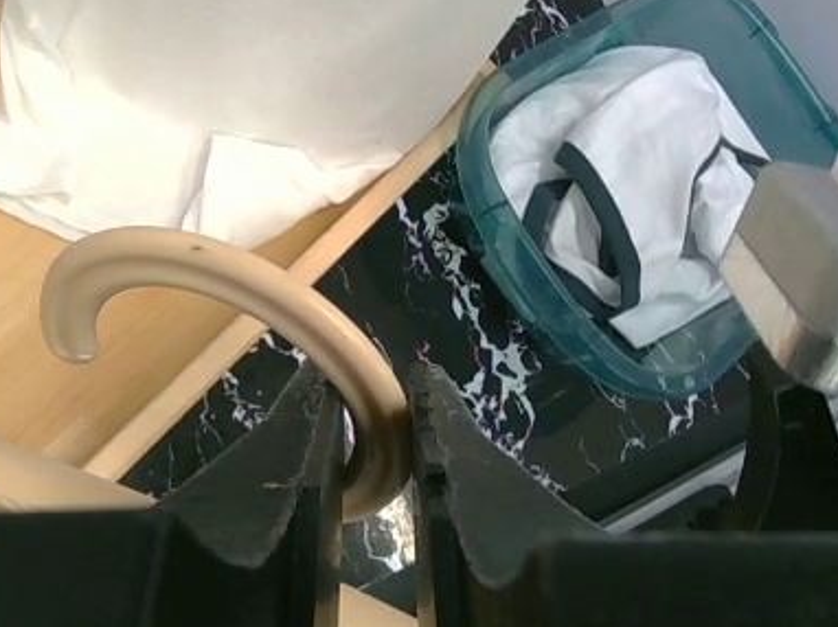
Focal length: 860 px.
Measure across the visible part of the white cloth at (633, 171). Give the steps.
Physical size: about 20.5 cm
Edge pixels: (569, 75), (720, 301)
Size in pixels = sqrt((720 - 569)^2 + (301 - 75)^2) = 272 px
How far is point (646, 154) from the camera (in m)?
0.589
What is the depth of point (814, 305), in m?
0.140
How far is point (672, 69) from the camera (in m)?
0.623
